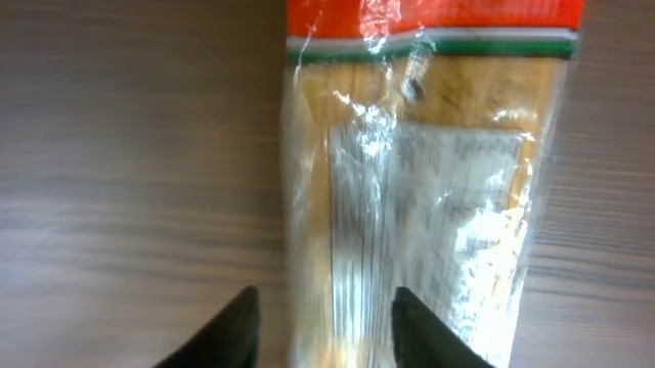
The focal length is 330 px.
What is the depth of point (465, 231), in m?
0.13
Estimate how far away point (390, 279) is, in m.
0.14
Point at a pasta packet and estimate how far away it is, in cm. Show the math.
Pixel: (419, 204)
Edges: (284, 184), (534, 184)
Size in pixels = 534 - 284 = 250 px
Real size ~ 9.7 cm
Depth = focal length * real size / size in pixels = 330 * 9.7 / 250 = 12.8 cm
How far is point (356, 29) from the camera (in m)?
0.10
